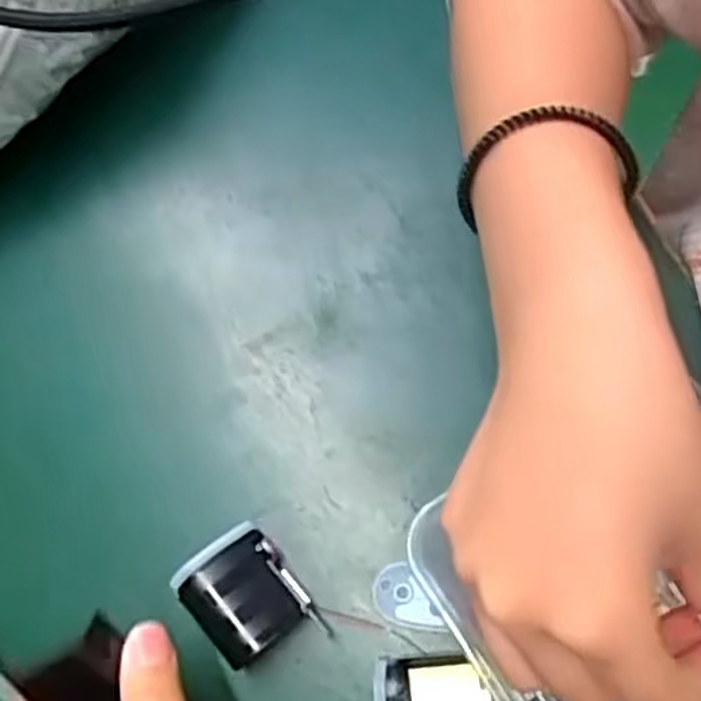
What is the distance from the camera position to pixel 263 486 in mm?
345

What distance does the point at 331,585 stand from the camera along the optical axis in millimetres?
330

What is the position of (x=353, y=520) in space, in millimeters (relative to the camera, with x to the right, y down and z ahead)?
(3, 66, 335)

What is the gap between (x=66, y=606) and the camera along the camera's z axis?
0.337 m

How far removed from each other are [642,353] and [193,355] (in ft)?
0.662

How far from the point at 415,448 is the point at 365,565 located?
4.8cm

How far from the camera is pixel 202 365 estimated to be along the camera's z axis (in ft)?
1.178

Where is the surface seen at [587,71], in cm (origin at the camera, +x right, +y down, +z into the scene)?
(8.7, -10.1, 31.4)

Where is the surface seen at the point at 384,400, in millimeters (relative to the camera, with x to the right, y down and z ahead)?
(15, 21, 346)

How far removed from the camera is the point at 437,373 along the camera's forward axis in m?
0.345

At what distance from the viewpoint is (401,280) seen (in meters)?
0.356

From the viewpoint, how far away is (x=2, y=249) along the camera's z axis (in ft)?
1.234

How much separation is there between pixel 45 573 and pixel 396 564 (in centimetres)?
13.3

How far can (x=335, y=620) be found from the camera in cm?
32.7

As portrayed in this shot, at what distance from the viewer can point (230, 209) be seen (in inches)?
14.93
